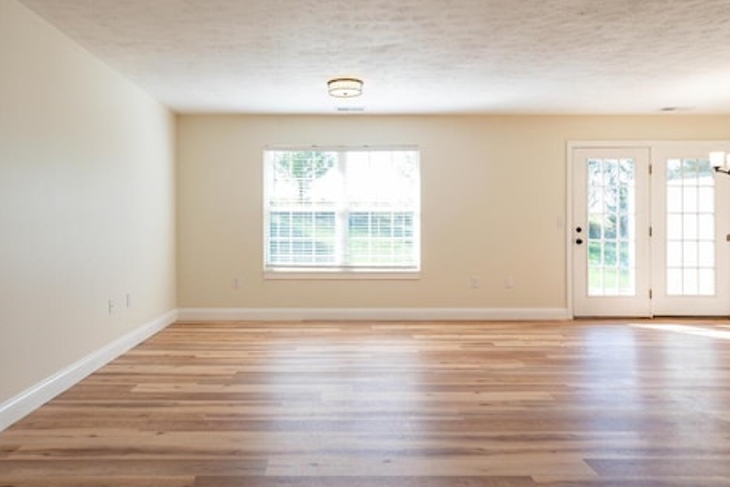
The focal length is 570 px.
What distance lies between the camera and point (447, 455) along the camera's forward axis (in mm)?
2761

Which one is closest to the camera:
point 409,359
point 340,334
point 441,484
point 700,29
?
point 441,484

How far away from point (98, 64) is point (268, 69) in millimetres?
1297

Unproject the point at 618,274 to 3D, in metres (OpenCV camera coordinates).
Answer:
(2.93, 0.35, 6.86)

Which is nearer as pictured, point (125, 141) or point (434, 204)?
point (125, 141)

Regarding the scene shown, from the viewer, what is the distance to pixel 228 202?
6484 mm

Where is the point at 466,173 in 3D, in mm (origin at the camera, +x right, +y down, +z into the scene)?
(1173, -819, 6694)

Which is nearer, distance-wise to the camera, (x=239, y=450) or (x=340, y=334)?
(x=239, y=450)

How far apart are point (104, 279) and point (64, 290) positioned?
2.26ft

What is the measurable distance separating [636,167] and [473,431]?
16.1 feet

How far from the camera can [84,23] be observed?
3.37 m

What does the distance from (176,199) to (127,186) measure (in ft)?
5.12

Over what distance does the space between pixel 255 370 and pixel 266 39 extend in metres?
2.39

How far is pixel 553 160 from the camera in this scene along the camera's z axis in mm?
6734

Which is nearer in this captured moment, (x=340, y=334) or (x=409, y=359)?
(x=409, y=359)

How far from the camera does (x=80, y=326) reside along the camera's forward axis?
13.0 ft

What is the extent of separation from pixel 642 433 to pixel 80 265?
12.0 feet

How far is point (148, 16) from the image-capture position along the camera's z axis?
10.7 feet

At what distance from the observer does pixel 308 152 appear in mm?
6619

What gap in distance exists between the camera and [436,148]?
667 centimetres

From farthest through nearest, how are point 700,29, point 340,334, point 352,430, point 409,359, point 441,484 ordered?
point 340,334 > point 409,359 > point 700,29 > point 352,430 > point 441,484

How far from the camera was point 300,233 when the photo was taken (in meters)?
6.65

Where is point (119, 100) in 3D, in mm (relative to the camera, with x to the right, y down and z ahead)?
(-2082, -1214, 4624)
